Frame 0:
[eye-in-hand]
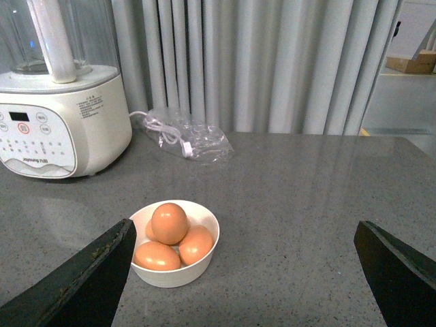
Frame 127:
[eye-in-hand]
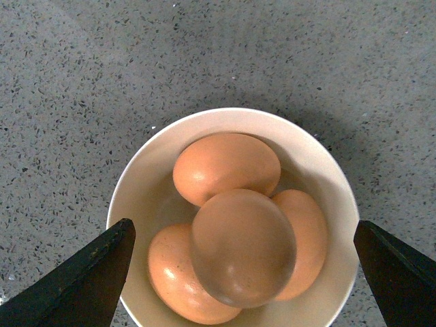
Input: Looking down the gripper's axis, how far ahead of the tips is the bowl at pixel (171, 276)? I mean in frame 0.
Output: That'd be 11.4 centimetres.
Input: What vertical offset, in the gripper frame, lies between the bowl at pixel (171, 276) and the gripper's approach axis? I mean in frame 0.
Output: I'd say 17.4 centimetres down.
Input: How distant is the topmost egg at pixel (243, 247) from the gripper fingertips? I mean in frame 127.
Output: Estimated at 0.8 centimetres.
